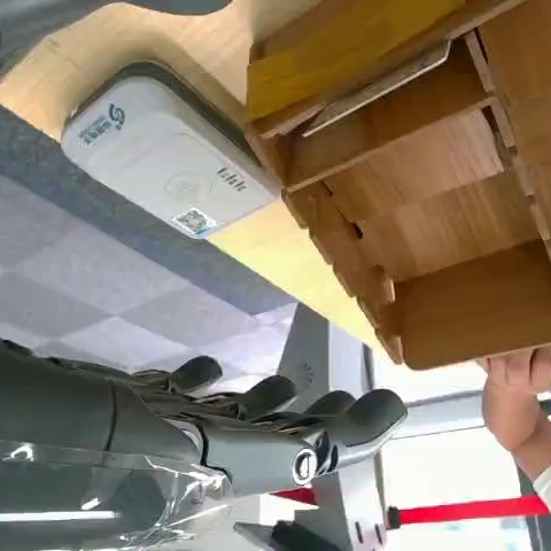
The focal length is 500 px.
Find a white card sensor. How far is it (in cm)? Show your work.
Position in the image: (170, 156)
Opposite edges: (93, 93), (244, 215)
Apparent size = √((244 - 93)² + (215 - 93)²) = 194 px
True size ≈ 12.0 cm
Distance = focal length × true size / apparent size = 500 × 12.0 / 194 = 30.9 cm
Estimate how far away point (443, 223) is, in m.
0.285
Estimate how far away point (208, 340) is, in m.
2.559
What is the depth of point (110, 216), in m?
1.683
